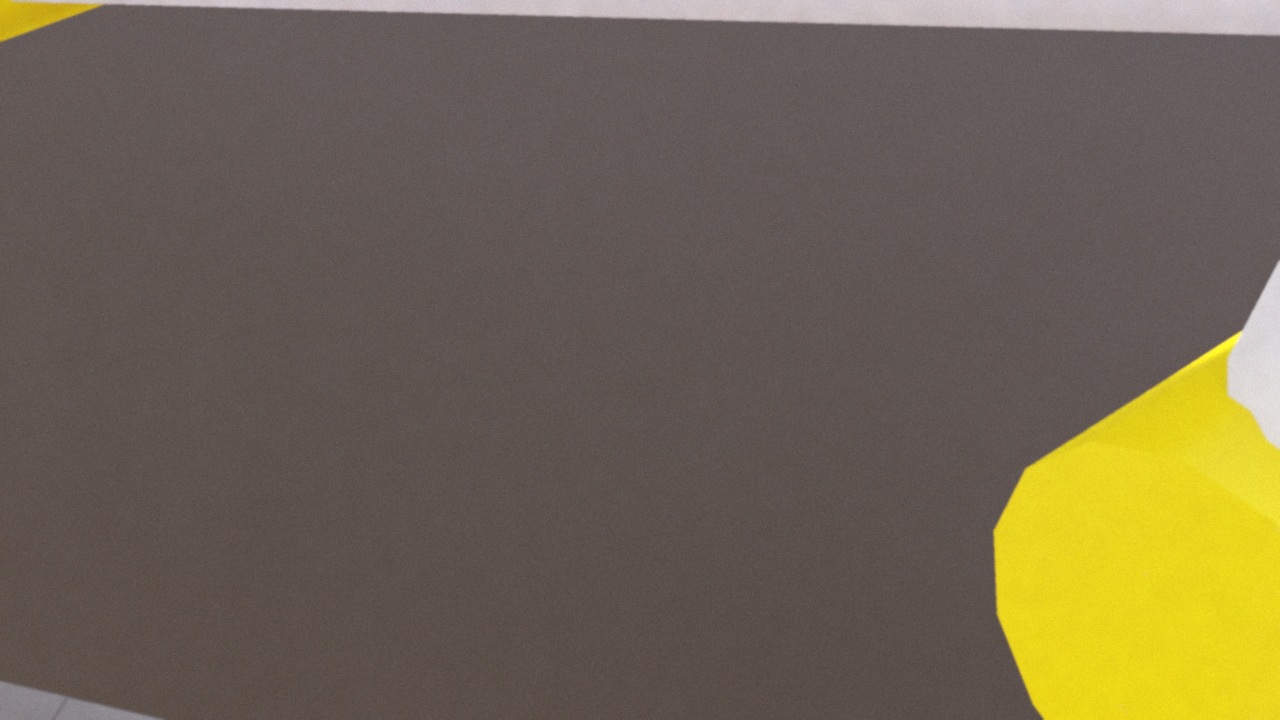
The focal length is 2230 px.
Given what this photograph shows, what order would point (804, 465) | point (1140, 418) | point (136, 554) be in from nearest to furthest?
point (1140, 418) < point (804, 465) < point (136, 554)

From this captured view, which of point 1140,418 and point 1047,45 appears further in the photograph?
point 1047,45

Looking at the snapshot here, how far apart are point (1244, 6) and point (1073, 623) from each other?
0.320ft

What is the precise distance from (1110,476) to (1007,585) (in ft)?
0.104

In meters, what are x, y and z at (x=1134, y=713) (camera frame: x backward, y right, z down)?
(-0.298, 0.066, 0.047)

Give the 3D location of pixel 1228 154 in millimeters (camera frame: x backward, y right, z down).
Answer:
(-623, 164, -57)

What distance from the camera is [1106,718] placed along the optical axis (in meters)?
0.303

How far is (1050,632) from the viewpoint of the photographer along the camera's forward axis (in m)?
0.305

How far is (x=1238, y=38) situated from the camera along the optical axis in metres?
0.600

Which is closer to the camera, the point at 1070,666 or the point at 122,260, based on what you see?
the point at 1070,666

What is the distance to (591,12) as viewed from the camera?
0.283 meters

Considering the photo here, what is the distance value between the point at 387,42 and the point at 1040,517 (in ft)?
1.372

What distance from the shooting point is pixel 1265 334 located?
275 millimetres

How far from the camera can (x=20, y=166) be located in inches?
29.45

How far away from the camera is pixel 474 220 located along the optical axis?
710mm

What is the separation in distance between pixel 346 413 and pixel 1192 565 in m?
0.530

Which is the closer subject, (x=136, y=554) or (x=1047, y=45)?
(x=1047, y=45)

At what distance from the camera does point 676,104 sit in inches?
26.06

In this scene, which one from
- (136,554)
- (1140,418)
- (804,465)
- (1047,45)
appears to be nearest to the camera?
(1140,418)

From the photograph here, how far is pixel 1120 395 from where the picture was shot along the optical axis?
684 millimetres

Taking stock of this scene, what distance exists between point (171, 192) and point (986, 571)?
299 millimetres

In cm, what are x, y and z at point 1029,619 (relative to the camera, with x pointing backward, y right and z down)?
(-30.7, 5.4, 3.6)
